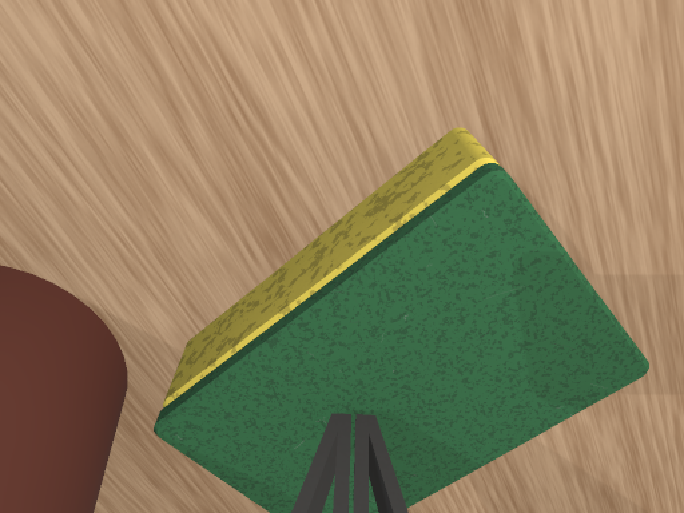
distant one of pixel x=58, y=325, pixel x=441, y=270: Pixel x=58, y=325
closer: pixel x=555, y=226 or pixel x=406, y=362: Pixel x=406, y=362
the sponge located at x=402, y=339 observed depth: 0.099 m
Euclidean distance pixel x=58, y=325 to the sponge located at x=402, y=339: 0.078 m
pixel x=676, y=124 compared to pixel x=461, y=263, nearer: Pixel x=461, y=263
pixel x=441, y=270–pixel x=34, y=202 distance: 0.093 m
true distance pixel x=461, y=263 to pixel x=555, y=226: 0.044 m
